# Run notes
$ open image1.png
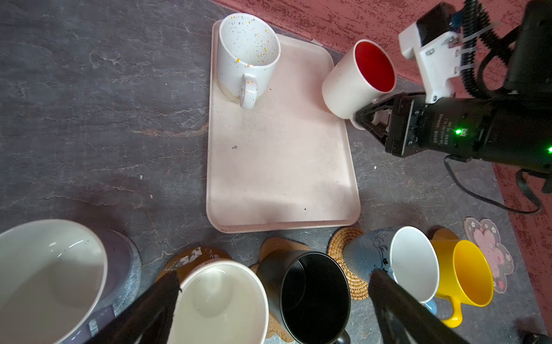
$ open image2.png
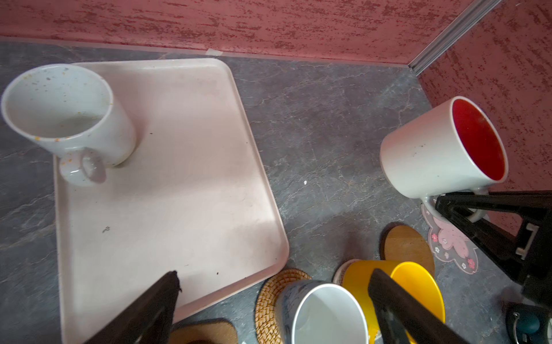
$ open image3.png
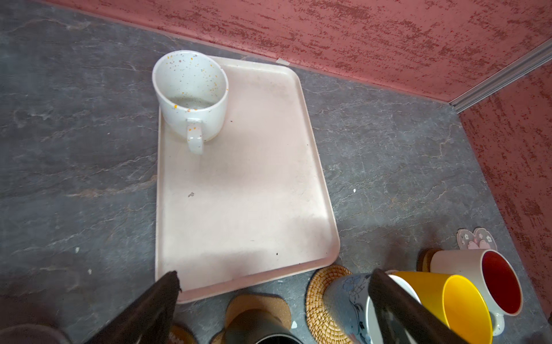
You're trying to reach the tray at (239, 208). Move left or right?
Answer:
left
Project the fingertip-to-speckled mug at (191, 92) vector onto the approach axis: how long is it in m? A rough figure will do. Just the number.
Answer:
0.28
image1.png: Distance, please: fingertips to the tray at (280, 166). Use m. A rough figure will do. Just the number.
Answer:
0.25
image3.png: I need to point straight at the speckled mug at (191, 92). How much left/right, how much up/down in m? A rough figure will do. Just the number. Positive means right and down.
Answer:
[-0.13, -0.05]
